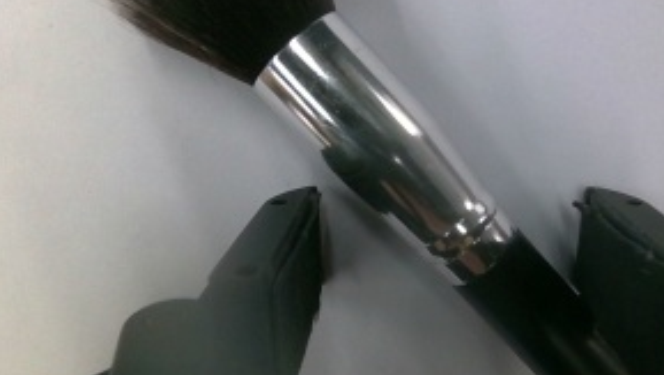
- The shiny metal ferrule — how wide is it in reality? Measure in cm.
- 1.7cm
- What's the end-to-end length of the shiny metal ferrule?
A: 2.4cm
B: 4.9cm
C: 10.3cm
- B: 4.9cm
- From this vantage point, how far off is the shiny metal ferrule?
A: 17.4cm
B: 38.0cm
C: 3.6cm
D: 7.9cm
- D: 7.9cm
